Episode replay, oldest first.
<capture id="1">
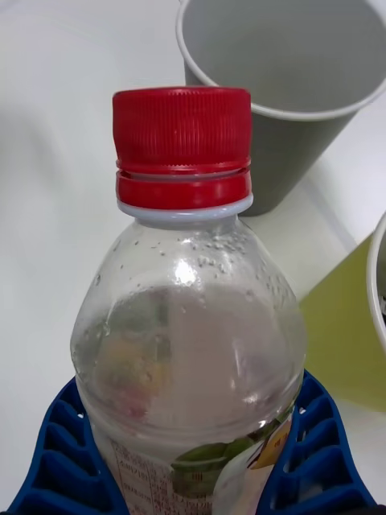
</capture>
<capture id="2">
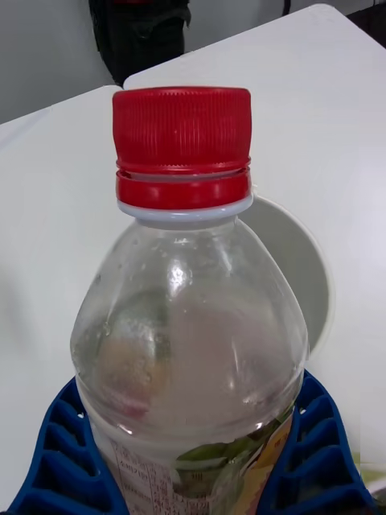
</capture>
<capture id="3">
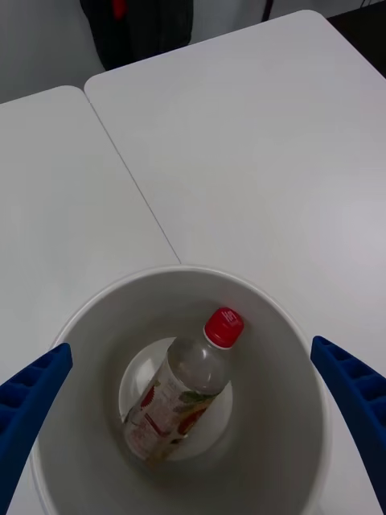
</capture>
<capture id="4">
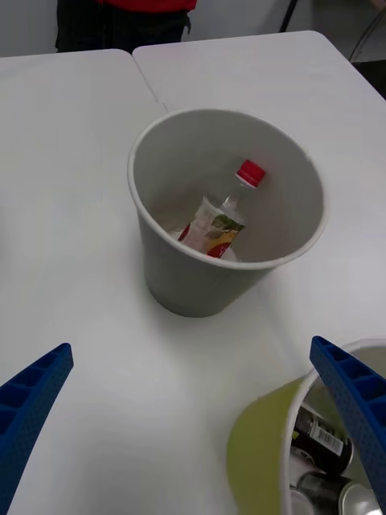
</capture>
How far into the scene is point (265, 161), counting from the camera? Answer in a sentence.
The scene depth at point (265, 161) is 39.8 cm.
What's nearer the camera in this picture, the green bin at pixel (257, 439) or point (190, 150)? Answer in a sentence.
Looking at the green bin at pixel (257, 439) and point (190, 150), the camera sits closer to the green bin at pixel (257, 439).
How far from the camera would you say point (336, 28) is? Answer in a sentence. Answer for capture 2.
The range from the camera to point (336, 28) is 78.6 cm.
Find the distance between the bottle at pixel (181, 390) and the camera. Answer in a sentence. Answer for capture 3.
From the lens, the bottle at pixel (181, 390) is about 29.8 cm away.
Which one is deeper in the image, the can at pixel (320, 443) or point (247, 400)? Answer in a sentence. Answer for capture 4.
Between the can at pixel (320, 443) and point (247, 400), the one that lies farther from the camera is point (247, 400).
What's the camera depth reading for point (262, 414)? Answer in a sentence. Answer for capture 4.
The camera sees point (262, 414) at a depth of 30.4 cm.
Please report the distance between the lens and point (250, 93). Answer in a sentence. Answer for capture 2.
The distance from the camera to point (250, 93) comes out to 69.8 cm.
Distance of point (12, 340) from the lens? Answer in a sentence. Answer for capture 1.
Point (12, 340) is at a depth of 38.8 cm.
